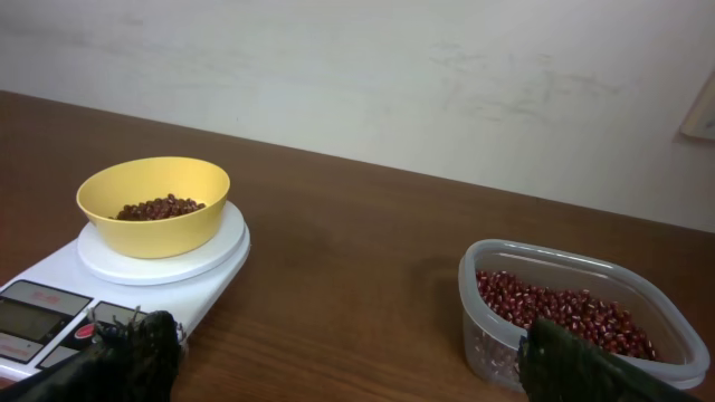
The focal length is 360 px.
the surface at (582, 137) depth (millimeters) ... 546
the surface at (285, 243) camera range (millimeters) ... 410
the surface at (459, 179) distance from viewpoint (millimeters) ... 617
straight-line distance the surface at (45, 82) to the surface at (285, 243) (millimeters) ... 671
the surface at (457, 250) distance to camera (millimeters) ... 441
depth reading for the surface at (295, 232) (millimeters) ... 430
